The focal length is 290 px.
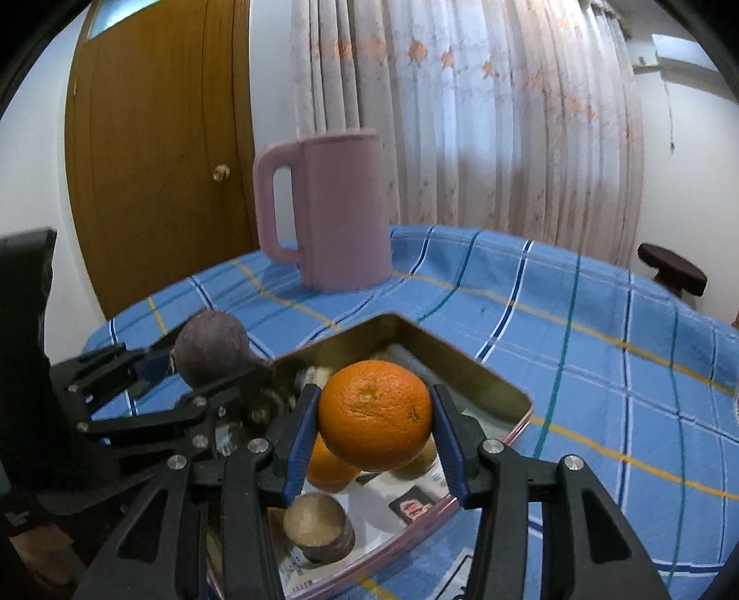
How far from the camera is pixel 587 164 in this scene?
1.09 m

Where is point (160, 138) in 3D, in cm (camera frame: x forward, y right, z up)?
(61.0, -72.2, 61.2)

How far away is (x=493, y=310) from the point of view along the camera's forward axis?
31.5cm

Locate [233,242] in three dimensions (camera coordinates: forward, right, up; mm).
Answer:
(940, -516, 282)

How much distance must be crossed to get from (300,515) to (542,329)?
0.29 meters

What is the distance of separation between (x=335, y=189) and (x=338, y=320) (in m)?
0.16

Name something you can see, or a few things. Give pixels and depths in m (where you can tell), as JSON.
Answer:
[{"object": "orange", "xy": [375, 413], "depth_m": 0.095}, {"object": "tin", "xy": [467, 365], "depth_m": 0.188}, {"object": "dark stool", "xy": [672, 270]}]

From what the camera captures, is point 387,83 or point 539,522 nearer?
point 539,522

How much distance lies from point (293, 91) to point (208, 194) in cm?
46.0

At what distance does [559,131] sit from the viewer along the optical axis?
0.94 m

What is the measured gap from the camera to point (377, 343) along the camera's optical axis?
25.4 cm

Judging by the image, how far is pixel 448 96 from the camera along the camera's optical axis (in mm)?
812

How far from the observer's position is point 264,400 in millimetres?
182

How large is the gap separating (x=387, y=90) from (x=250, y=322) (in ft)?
2.98

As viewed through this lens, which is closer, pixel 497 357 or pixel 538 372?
pixel 538 372

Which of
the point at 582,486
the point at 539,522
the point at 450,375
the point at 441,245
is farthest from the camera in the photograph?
the point at 441,245

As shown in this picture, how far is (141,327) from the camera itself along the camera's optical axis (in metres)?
0.30

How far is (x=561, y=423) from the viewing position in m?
0.17
